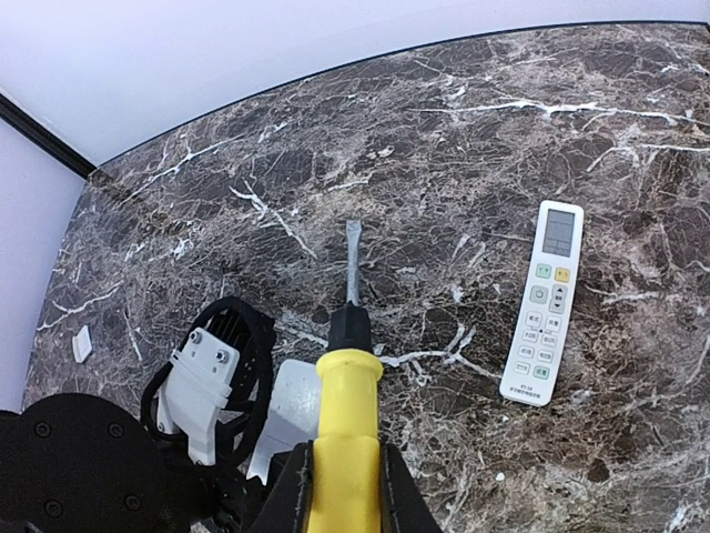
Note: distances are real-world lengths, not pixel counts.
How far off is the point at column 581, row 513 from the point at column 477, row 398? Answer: Close to 115 millimeters.
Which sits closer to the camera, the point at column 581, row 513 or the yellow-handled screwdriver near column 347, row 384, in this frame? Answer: Looks like the yellow-handled screwdriver near column 347, row 384.
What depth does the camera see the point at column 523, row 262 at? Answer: Somewhere near 269 millimeters.
